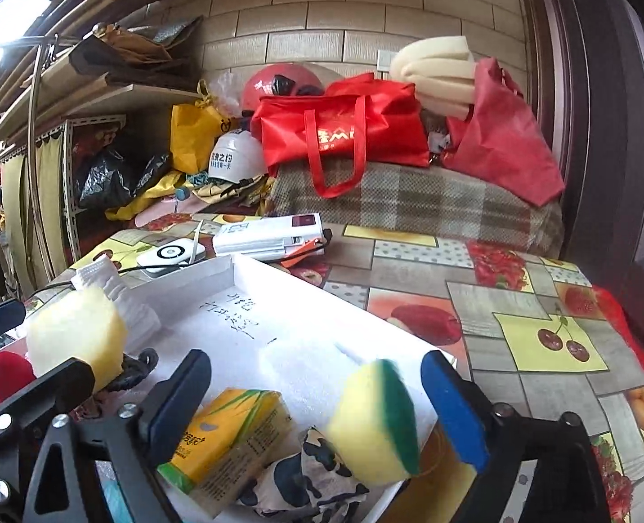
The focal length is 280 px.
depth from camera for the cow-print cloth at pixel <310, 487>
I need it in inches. approximately 3.5 inches
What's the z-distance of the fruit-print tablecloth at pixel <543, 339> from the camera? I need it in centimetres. approximately 23.5 centimetres
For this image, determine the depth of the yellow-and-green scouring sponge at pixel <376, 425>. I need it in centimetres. approximately 9.3 centimetres
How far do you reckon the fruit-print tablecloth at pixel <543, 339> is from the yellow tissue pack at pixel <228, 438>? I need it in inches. approximately 12.9 inches
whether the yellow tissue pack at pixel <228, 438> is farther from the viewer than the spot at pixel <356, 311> no
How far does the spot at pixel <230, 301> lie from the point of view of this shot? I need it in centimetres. approximately 27.3 centimetres
